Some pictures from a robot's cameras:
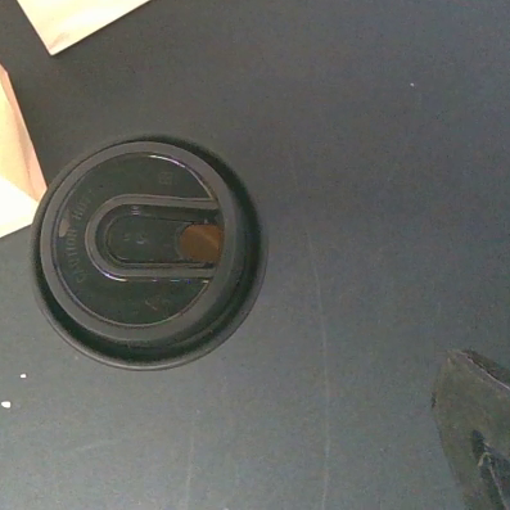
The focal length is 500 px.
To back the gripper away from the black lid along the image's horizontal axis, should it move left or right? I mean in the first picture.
right
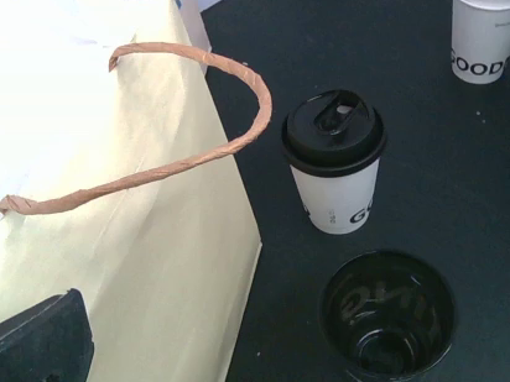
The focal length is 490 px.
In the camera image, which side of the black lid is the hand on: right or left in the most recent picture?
left
